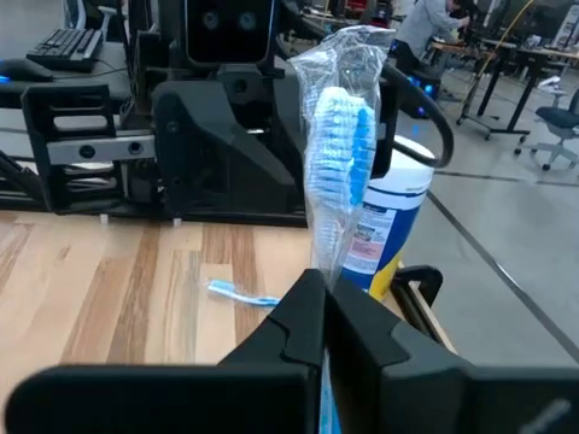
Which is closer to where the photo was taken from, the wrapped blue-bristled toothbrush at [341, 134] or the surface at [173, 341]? The wrapped blue-bristled toothbrush at [341, 134], it seems.
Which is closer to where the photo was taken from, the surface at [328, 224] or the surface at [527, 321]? The surface at [328, 224], it seems.
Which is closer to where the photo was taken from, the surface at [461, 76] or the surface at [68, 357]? The surface at [68, 357], it seems.
